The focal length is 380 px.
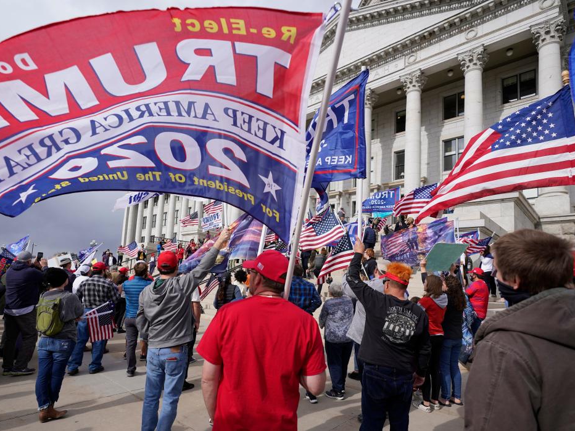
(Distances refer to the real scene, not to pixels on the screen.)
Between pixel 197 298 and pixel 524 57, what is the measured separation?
29.6 meters

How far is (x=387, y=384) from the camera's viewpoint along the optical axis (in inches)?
139

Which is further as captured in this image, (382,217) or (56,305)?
(382,217)

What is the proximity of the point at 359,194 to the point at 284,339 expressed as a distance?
23.8ft

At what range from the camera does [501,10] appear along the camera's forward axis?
2399 cm

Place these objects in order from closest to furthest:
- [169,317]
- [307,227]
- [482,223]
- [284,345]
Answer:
[284,345] < [169,317] < [307,227] < [482,223]

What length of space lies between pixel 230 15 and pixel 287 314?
240 centimetres

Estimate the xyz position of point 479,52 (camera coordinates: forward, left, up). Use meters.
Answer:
(24.30, -11.86, 10.15)

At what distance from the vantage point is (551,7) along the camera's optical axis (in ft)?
71.4

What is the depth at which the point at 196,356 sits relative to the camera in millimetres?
8103

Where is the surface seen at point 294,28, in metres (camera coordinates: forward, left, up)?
(3.14, -0.05, 1.56)

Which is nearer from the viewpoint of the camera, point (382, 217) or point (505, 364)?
point (505, 364)

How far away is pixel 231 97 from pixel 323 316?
388 centimetres

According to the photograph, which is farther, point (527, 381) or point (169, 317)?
point (169, 317)

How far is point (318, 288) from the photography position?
1375cm

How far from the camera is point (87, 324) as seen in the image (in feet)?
21.4

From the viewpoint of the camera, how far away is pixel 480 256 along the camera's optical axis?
1453cm

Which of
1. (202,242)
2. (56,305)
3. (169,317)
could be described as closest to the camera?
(169,317)

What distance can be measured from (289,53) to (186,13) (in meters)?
0.90

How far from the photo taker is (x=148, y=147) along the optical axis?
3.04 m

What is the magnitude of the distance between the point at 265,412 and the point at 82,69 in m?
2.78

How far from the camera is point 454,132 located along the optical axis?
28856 millimetres

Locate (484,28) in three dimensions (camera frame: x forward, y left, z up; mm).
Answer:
(24645, -12325, 11764)
